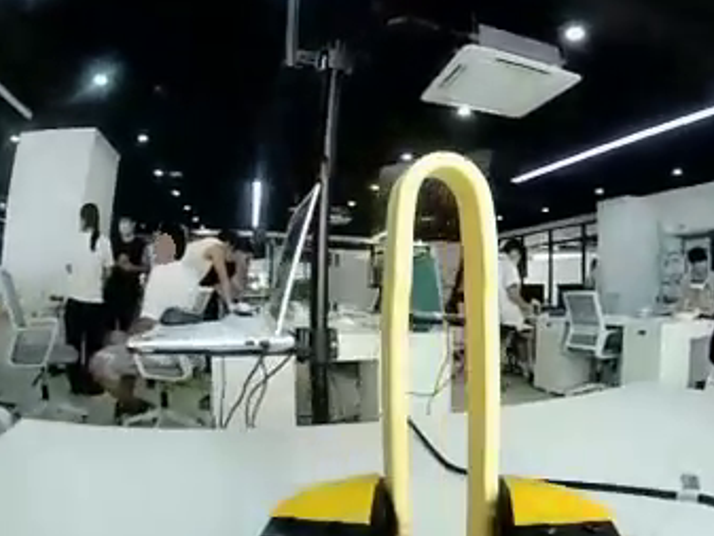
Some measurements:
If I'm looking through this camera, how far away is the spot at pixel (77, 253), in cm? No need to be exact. 330 centimetres
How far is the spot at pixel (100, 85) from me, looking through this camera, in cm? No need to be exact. 363 centimetres
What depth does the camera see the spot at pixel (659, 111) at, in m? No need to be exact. 3.36 metres
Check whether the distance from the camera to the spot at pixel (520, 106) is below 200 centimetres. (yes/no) No
